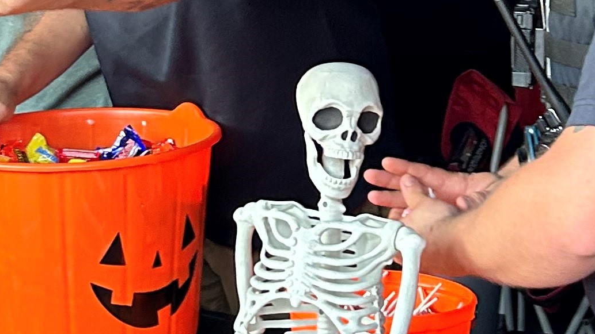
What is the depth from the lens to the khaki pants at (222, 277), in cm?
271.1
